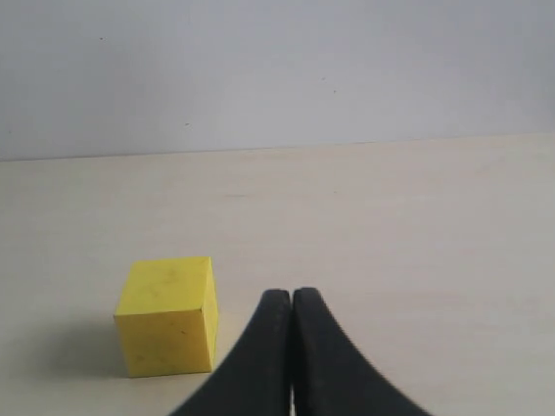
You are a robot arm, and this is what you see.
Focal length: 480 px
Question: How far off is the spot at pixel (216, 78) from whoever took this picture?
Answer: The spot at pixel (216, 78) sits about 63.1 centimeters away.

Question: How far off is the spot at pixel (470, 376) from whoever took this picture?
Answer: The spot at pixel (470, 376) sits about 32.1 centimeters away.

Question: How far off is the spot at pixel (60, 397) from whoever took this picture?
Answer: The spot at pixel (60, 397) sits about 32.2 centimeters away.

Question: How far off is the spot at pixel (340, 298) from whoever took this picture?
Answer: The spot at pixel (340, 298) sits about 39.1 centimeters away.

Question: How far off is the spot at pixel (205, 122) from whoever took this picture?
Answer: The spot at pixel (205, 122) sits about 65.9 centimeters away.

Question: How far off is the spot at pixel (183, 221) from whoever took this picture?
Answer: The spot at pixel (183, 221) sits about 51.7 centimeters away.

